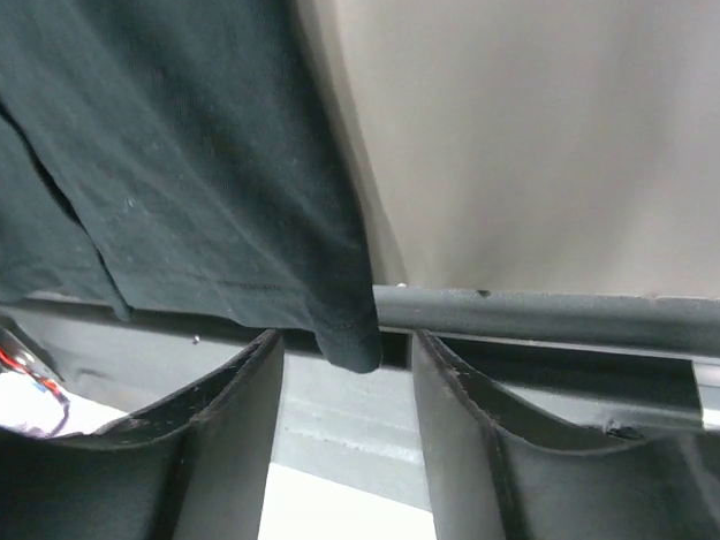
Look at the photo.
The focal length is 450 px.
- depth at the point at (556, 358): 0.143 m
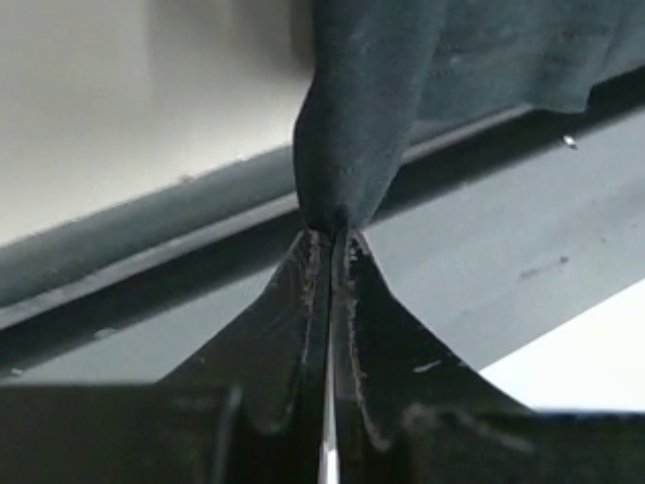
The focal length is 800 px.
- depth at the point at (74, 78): 0.141 m
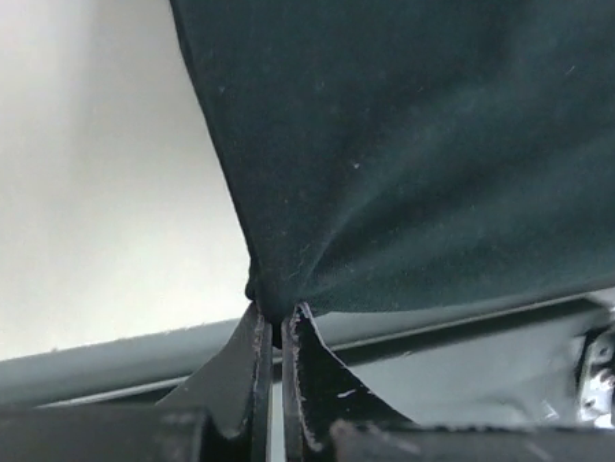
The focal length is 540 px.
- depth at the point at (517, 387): 0.345 m
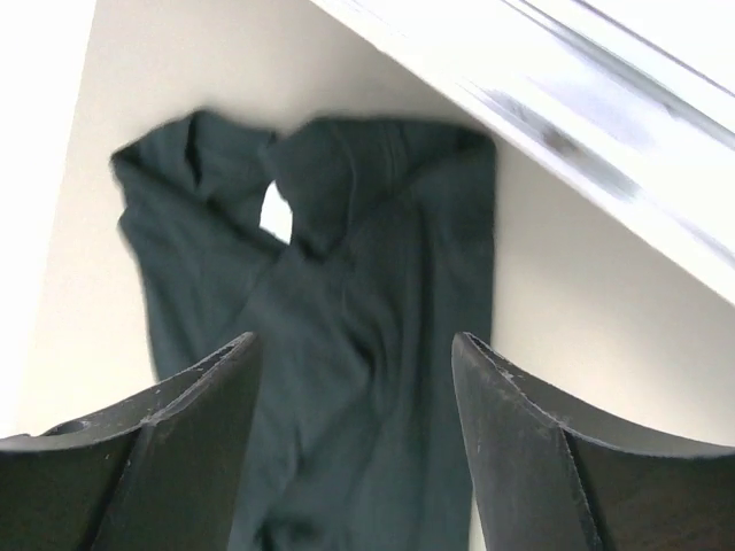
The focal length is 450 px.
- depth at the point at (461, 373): 0.137 m
